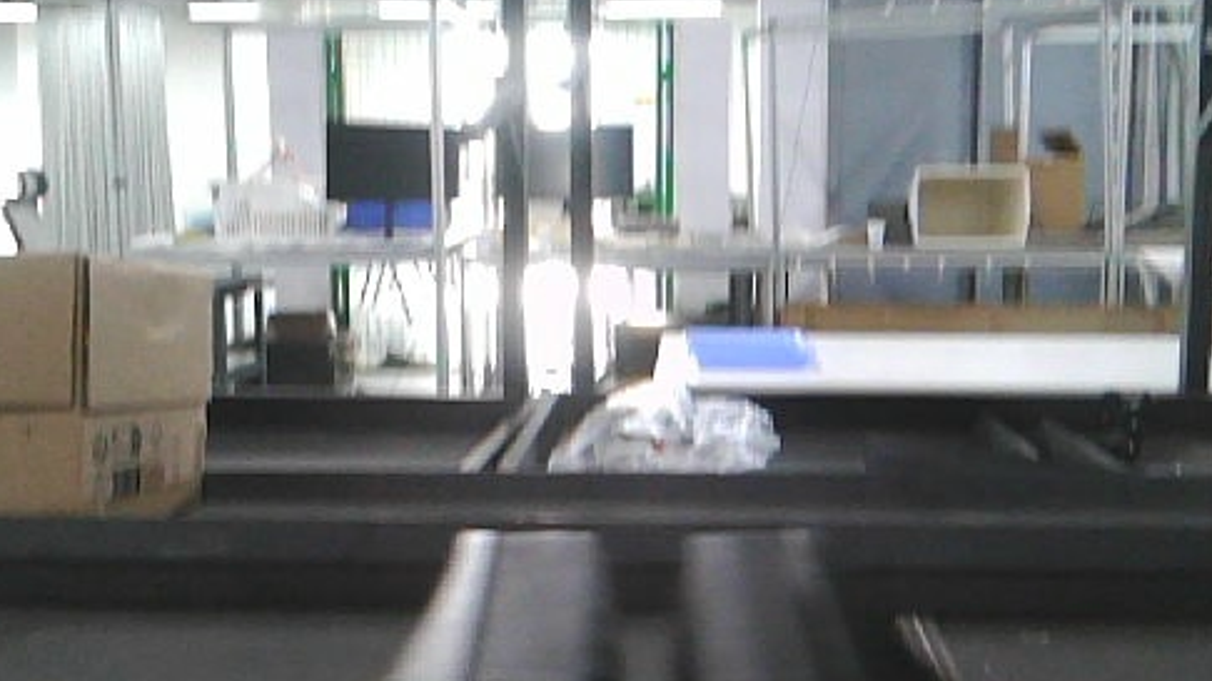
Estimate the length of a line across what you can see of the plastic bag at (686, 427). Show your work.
Actual size ≈ 28.3 cm
Opposite edges: (578, 425), (775, 430)
Size in pixels = √((775 - 578)² + (430 - 425)²) = 197 px
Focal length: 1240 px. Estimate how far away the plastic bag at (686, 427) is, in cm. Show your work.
Distance from the camera = focal length · actual size / size in pixels = 1240 · 28.3 / 197 = 178.1 cm
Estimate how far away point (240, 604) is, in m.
1.012
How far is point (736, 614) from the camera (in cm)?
9.3
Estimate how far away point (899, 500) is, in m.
1.206
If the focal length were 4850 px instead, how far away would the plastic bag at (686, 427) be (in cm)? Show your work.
Distance from the camera = focal length · actual size / size in pixels = 4850 · 28.3 / 197 = 696.7 cm
